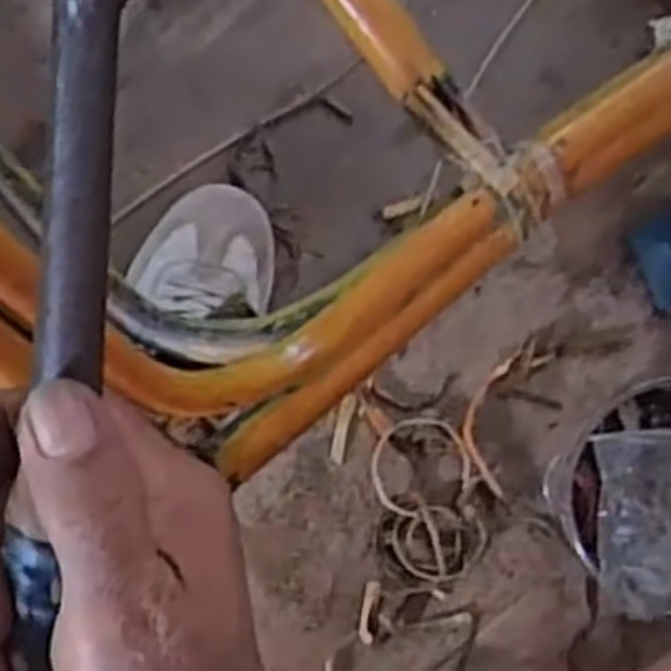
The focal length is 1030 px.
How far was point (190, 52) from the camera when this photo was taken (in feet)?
2.63

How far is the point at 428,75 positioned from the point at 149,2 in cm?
36.3

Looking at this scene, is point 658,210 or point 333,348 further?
point 658,210

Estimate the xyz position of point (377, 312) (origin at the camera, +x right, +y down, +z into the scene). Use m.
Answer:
(0.021, -0.011, 0.516)

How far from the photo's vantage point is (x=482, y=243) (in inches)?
20.85

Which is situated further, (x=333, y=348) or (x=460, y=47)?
(x=460, y=47)

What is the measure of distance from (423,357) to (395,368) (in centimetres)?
2.4

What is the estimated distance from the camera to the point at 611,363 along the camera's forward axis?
2.553 feet

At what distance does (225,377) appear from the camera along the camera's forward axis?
0.47 m

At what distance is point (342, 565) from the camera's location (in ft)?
2.52

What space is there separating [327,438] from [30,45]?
13.94 inches

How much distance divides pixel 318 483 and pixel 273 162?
24.2 centimetres

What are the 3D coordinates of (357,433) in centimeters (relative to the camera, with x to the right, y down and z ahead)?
(1.6, 7.4, 77.3)

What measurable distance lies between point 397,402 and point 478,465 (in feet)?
0.26

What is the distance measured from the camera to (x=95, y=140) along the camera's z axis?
0.766 ft

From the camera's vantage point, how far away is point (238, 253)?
2.446 feet

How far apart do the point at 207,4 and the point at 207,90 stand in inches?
2.46

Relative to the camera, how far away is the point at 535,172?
519 millimetres

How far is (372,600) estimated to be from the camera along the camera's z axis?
0.76 m

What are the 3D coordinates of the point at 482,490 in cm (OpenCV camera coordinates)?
(11.1, 11.7, 76.7)

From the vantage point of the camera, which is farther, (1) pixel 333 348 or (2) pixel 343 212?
(2) pixel 343 212
